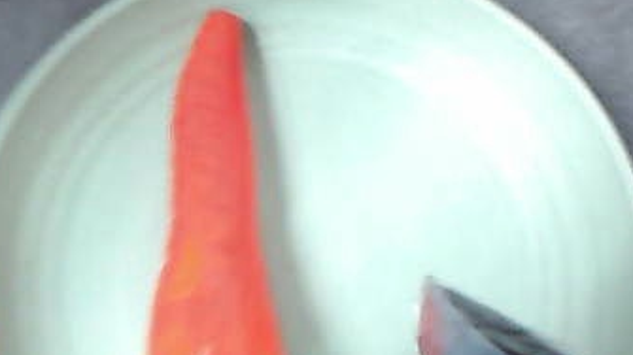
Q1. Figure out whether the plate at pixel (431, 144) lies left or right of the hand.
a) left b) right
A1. b

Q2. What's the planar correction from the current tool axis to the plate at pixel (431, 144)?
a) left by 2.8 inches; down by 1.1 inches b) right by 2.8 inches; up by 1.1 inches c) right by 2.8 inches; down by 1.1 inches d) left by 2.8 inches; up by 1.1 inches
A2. c

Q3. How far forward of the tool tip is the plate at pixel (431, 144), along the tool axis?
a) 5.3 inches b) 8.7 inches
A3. a

